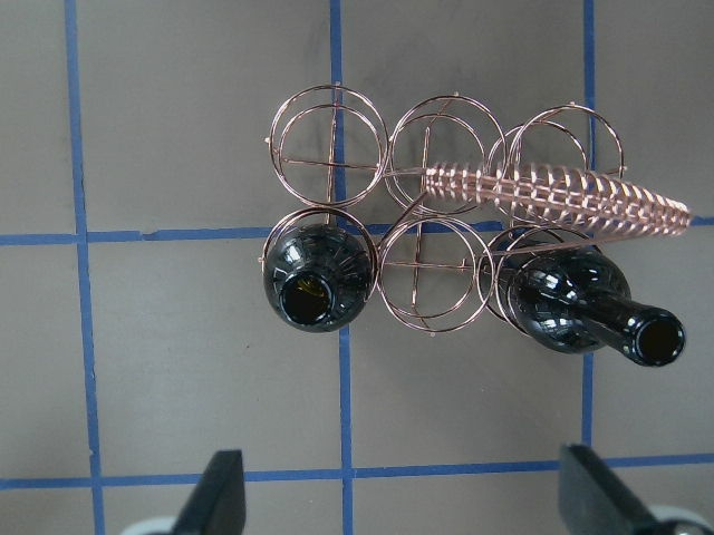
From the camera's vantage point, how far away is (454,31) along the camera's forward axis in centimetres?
47.4

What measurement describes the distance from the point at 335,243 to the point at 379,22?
0.846ft

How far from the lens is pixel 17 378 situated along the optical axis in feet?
1.610

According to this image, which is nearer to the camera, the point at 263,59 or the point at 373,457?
the point at 263,59

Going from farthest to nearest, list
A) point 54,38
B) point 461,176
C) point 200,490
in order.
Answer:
point 54,38 > point 461,176 > point 200,490

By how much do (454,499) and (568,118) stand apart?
15.15 inches

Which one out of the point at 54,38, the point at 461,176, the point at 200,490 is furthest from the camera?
the point at 54,38

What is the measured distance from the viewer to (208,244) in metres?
0.485

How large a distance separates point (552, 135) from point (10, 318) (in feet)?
1.773

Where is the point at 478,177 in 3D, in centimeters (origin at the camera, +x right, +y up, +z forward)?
(3.9, 3.0, 17.7)

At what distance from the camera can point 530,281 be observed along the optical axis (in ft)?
1.148

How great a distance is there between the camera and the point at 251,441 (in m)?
0.500

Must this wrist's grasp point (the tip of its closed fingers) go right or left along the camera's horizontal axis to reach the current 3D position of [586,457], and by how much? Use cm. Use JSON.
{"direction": "right", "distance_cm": 4.7}

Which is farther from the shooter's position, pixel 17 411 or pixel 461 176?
pixel 17 411

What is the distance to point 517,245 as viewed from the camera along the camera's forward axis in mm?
440

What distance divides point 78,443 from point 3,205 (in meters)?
0.236

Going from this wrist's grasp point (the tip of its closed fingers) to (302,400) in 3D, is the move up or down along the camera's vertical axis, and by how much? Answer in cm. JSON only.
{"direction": "down", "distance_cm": 7.2}

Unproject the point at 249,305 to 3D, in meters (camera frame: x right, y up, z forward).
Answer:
(-0.109, -0.040, 0.490)

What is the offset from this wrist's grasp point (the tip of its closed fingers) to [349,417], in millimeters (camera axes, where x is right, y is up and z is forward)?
(-24, -89, 341)

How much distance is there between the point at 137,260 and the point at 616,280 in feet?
1.327

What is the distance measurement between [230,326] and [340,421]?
0.464 feet

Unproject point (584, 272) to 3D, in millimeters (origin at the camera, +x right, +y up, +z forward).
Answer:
(139, -5, 324)

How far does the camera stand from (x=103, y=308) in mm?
487

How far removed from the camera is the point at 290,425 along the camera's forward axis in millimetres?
500

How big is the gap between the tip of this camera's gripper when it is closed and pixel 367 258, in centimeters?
19.8

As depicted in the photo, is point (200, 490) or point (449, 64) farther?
point (449, 64)

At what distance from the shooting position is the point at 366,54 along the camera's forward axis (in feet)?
1.556
